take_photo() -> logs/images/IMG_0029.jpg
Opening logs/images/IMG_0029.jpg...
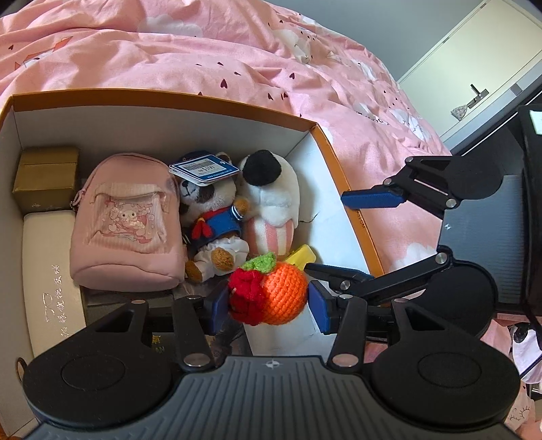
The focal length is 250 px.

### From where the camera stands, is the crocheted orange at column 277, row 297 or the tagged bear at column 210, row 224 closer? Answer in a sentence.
The crocheted orange is nearer the lens.

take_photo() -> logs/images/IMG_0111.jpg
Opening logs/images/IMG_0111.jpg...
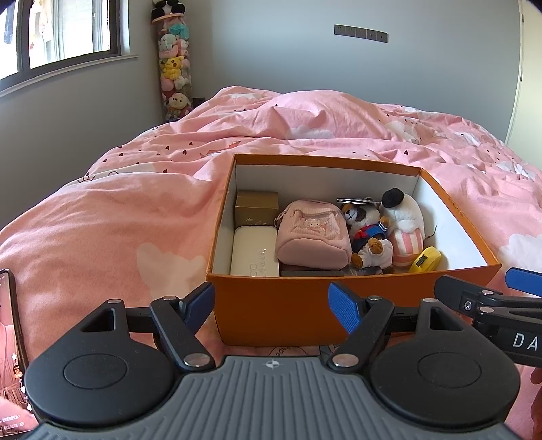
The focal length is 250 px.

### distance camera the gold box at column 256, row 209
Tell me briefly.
Roughly 33.9 cm from the viewpoint.

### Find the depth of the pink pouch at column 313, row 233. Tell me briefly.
Looks like 29.9 cm.

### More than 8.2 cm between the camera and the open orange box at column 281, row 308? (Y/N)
Y

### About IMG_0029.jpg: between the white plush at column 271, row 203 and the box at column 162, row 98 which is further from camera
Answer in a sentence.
The white plush lies farther out.

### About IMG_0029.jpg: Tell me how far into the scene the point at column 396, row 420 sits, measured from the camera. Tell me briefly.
3.7 cm from the camera.

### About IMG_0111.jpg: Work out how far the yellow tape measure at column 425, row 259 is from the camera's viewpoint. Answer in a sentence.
I'd say 28.0 cm.

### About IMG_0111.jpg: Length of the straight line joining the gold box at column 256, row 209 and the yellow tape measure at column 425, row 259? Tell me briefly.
Estimated: 23.4 cm.

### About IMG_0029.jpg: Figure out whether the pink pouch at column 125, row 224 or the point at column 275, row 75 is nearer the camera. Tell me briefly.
Closer: the pink pouch at column 125, row 224

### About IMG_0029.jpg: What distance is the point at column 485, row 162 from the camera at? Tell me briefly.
About 12.0 cm from the camera.

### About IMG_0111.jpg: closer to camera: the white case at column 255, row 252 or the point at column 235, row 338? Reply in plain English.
The point at column 235, row 338, by the look of it.

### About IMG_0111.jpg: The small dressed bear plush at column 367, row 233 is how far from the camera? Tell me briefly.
Around 31.9 cm.

